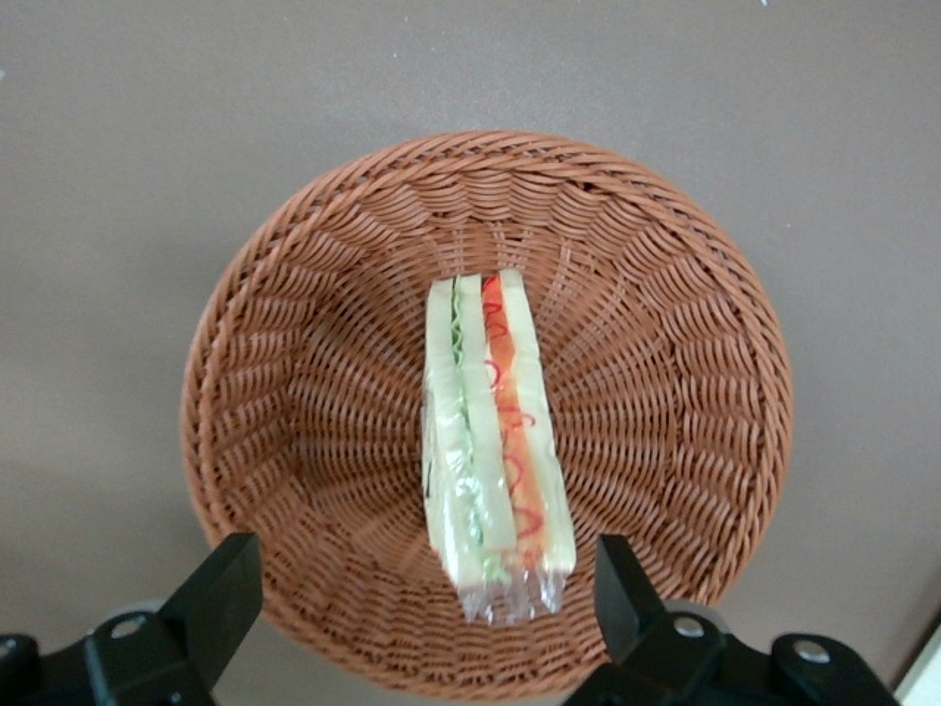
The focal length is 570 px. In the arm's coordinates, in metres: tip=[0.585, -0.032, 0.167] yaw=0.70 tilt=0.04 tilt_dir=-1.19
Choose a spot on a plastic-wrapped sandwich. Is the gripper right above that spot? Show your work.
Plastic-wrapped sandwich: at (493, 443)
Spot straight below the gripper: (444, 466)
Error right in the image ~ 0.019 m
Error up in the image ~ 0.007 m
Image right, in the arm's axes = (cos(yaw), sin(yaw)) = (cos(0.70), sin(0.70)) = (0.765, 0.644)
Image up, in the arm's axes = (-sin(yaw), cos(yaw)) = (-0.644, 0.765)
Move = error right * image right + error up * image up = 0.019 * (0.765, 0.644) + 0.007 * (-0.644, 0.765) = (0.010, 0.018) m
Target = tip + move = (0.585, -0.032) + (0.010, 0.018) = (0.595, -0.014) m
Length of the move = sqrt(0.010**2 + 0.018**2) = 0.021 m
Lined up (within 0.02 m)? 0.021 >= 0.02, so no
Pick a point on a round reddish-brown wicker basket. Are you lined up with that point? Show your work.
Round reddish-brown wicker basket: at (296, 384)
Spot straight below the gripper: (444, 466)
Error right in the image ~ -0.087 m
Error up in the image ~ 0.008 m
Image right, in the arm's axes = (cos(yaw), sin(yaw)) = (cos(0.70), sin(0.70)) = (0.765, 0.644)
Image up, in the arm's axes = (-sin(yaw), cos(yaw)) = (-0.644, 0.765)
Move = error right * image right + error up * image up = -0.087 * (0.765, 0.644) + 0.008 * (-0.644, 0.765) = (-0.072, -0.050) m
Target = tip + move = (0.585, -0.032) + (-0.072, -0.050) = (0.513, -0.082) m
Length of the move = sqrt((-0.072)**2 + (-0.050)**2) = 0.088 m
Lined up (within 0.02 m)? 0.088 >= 0.02, so no
